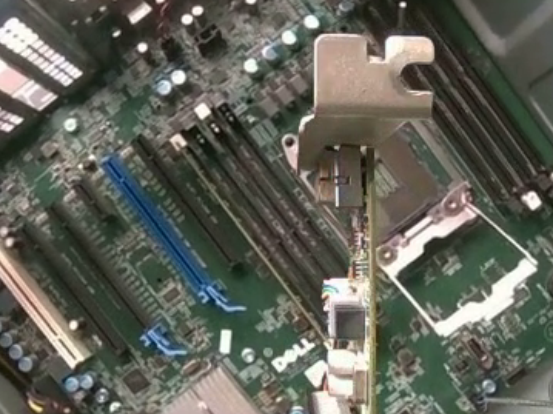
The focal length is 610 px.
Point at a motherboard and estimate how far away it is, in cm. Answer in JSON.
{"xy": [148, 251], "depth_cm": 34.7}
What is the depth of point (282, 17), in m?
0.338
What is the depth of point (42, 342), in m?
0.350
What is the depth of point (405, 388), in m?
0.354
